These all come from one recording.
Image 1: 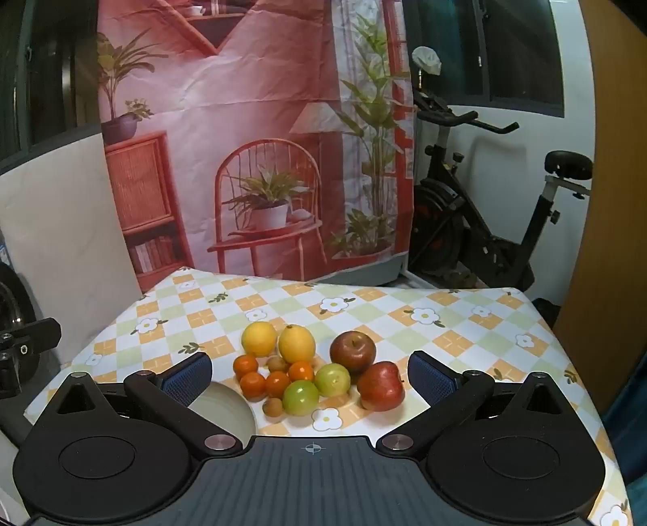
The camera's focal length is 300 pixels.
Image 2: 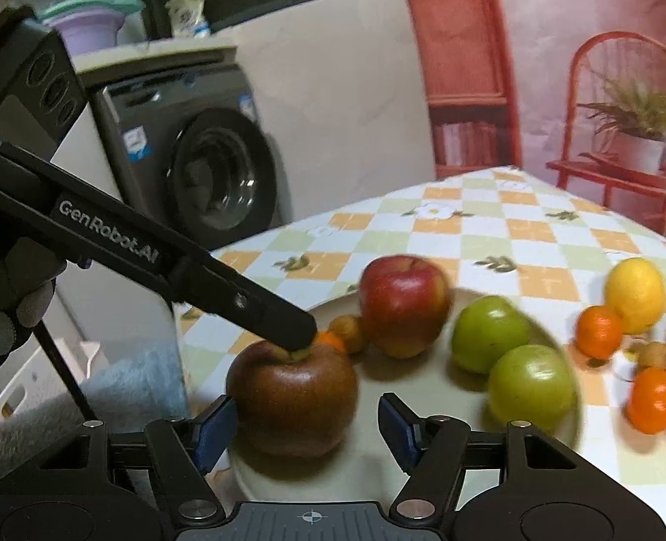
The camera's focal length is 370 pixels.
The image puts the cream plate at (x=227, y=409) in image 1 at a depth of 371 mm.
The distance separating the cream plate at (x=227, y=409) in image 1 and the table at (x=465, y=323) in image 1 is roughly 427 mm.
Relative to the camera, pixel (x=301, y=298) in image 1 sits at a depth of 619 mm.
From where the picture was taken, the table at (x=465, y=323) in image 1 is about 500 mm away.
